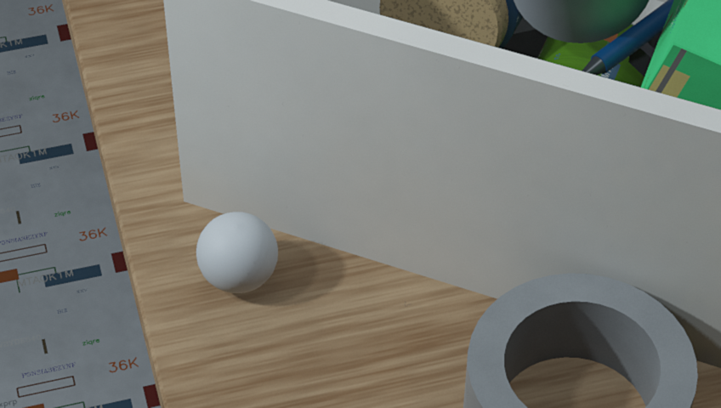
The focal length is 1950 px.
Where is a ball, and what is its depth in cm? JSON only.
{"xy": [236, 252], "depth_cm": 100.1}
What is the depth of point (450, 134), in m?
0.948
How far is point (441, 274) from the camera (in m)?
1.033
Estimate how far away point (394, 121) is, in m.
0.956
